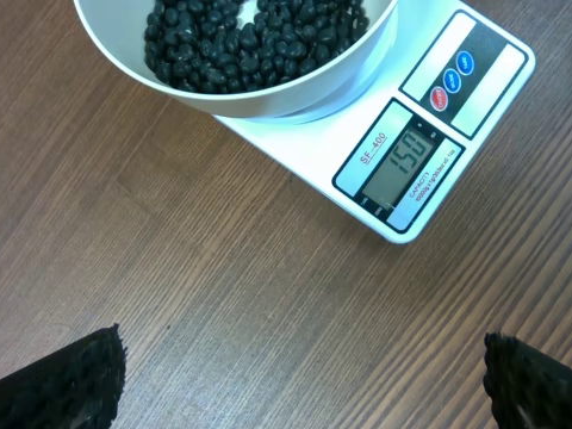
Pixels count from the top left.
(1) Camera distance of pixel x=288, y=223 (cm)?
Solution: It's roughly 26.1 cm from the lens.
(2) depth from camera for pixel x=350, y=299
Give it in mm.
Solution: Its depth is about 246 mm.
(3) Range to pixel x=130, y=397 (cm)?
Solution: 26.3 cm from the camera.
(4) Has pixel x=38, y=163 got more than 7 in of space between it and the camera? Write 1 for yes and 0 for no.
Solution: 1
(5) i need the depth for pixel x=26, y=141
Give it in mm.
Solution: The camera is 309 mm from pixel x=26, y=141.
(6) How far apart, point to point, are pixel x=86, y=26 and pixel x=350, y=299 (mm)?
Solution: About 204 mm apart.
